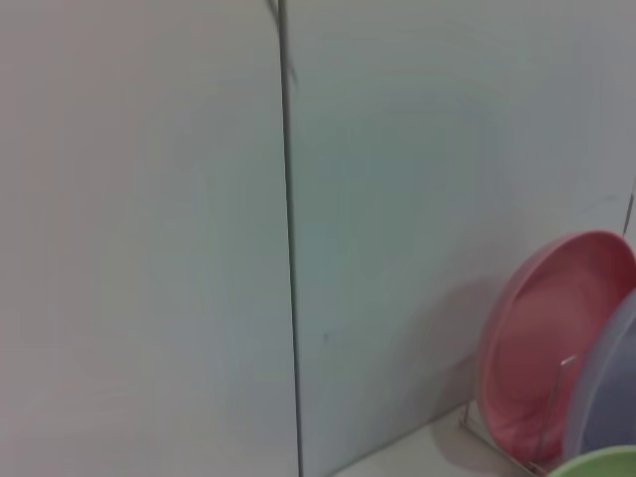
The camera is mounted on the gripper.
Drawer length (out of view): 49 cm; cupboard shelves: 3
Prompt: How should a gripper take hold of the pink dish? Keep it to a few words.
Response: Pinch its rim gently

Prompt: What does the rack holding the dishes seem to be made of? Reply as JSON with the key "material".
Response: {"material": "metal wire"}

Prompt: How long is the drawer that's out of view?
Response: The drawer is 49 cm long.

Prompt: distance from camera to the pink plate at (547, 348) in centimetres? Round it.
Response: 51 cm

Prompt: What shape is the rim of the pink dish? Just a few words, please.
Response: Curved and rounded

Prompt: What's the straight distance from point (572, 238) over to the pink plate at (547, 348) in centimetres? Round it.
Response: 11 cm

